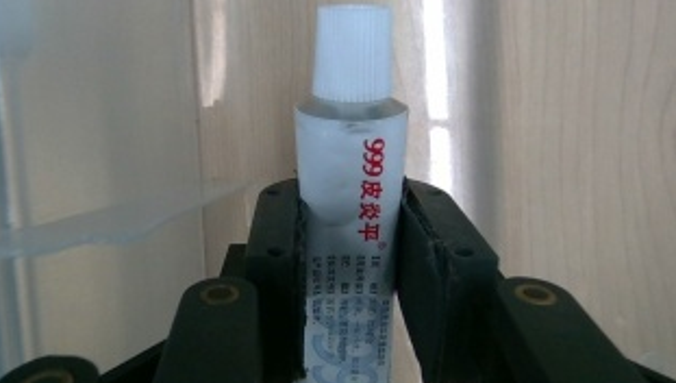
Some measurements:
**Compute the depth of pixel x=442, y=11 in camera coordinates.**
16.1 cm.

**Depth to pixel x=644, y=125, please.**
16.6 cm.

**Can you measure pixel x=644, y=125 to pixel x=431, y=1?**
8.4 cm.

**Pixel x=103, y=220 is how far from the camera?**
16.6 cm.

